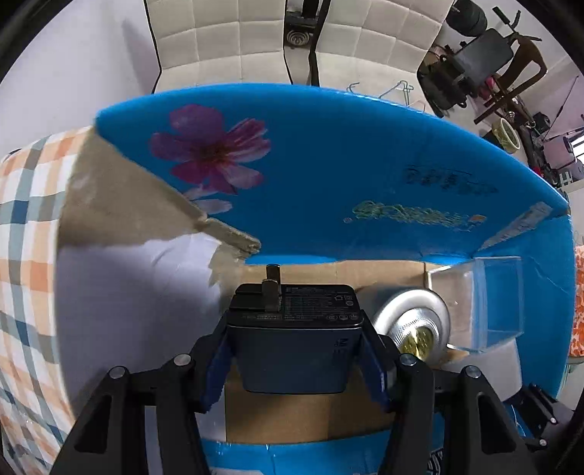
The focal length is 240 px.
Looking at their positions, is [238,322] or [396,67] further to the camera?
[396,67]

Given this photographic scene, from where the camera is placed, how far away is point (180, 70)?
0.604m

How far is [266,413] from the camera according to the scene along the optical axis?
0.451 feet

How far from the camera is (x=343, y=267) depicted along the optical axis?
15.8 cm

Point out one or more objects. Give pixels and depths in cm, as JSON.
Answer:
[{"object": "dark boxy plug-in charger", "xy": [294, 336], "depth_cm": 8.9}, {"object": "silver round lamp", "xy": [412, 325], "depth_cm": 10.9}]

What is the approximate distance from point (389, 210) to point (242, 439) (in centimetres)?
19.3

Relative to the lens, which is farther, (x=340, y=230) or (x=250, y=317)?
(x=340, y=230)

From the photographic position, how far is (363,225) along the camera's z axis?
12.4 centimetres

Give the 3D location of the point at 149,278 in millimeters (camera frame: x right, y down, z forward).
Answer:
(-67, 18, 94)

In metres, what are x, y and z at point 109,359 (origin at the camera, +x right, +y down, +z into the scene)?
(-0.077, 0.050, 0.066)

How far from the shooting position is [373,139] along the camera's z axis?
0.076 meters

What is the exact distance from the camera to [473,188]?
0.094 m

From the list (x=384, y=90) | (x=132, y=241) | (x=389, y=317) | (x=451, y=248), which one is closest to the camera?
(x=132, y=241)

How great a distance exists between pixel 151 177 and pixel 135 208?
15 millimetres

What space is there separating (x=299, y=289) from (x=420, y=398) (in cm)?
7.5

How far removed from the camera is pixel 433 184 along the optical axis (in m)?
0.094

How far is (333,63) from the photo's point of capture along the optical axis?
24.75 inches
